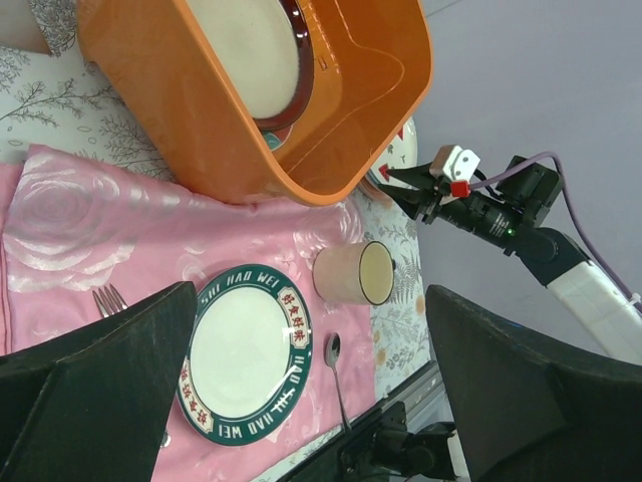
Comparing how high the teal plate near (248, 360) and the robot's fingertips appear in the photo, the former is lower.
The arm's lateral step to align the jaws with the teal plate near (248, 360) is 8 centimeters left.
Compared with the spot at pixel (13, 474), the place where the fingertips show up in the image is higher.
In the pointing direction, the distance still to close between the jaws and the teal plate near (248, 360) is 11 centimeters.
